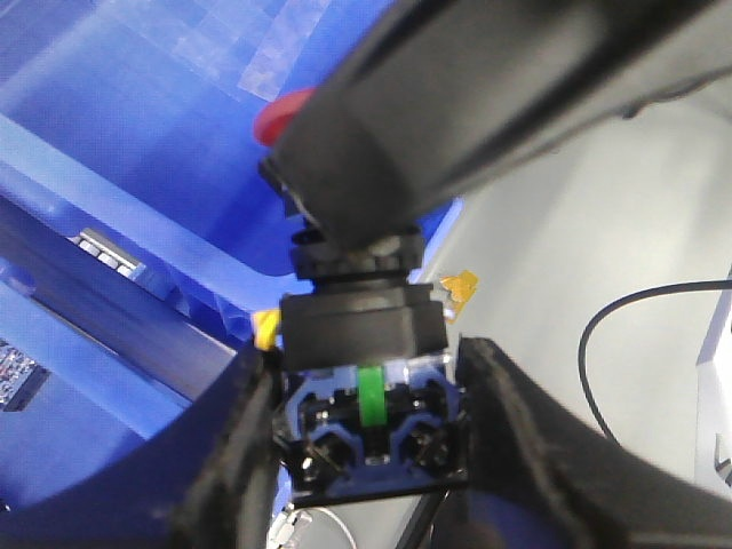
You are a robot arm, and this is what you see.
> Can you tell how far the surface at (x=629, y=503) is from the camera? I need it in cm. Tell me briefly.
From the viewpoint of this photo, the surface at (x=629, y=503) is 6.3 cm away.
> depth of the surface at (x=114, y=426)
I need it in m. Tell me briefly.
Seen from the camera, the surface at (x=114, y=426) lies at a depth of 0.338 m.
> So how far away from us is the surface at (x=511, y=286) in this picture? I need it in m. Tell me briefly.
In camera coordinates, the surface at (x=511, y=286) has a depth of 1.252 m.
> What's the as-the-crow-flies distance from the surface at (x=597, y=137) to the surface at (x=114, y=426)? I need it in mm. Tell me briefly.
The surface at (x=597, y=137) and the surface at (x=114, y=426) sit about 1354 mm from each other.
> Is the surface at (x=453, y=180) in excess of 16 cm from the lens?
No
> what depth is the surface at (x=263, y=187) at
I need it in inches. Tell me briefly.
The z-distance from the camera to the surface at (x=263, y=187) is 16.1 in.
